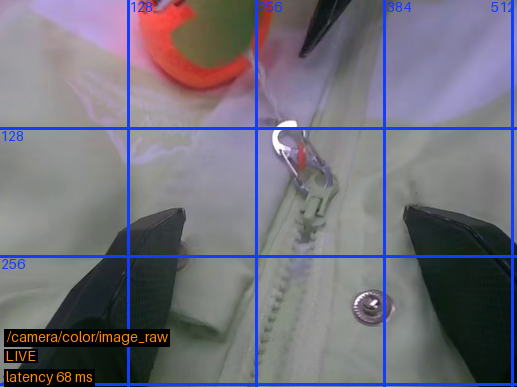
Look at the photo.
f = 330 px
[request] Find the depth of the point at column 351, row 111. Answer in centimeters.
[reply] The depth is 12.9 cm.
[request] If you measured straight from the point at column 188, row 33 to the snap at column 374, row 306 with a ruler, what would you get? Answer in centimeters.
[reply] Close to 11.3 cm.
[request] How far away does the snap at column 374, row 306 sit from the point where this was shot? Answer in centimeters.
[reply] Its depth is about 9.0 cm.
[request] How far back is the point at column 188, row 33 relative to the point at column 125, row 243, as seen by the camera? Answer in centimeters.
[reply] The gap is 4.9 cm.
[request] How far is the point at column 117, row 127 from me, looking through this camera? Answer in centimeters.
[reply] 12.8 cm.
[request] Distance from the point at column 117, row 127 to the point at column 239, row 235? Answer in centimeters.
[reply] My estimate is 6.7 cm.
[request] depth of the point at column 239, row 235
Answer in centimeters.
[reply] Maybe 10.5 cm.
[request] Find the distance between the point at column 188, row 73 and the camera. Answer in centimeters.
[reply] Roughly 12.6 cm.
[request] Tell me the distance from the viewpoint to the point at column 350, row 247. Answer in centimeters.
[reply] About 10.1 cm.
